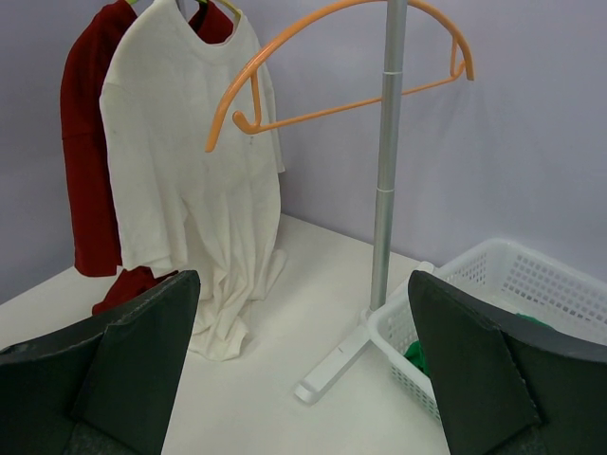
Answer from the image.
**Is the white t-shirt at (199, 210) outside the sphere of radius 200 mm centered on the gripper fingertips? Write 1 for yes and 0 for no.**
1

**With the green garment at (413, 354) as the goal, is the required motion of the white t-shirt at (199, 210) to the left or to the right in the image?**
right

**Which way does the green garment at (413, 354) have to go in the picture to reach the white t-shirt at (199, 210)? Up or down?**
up

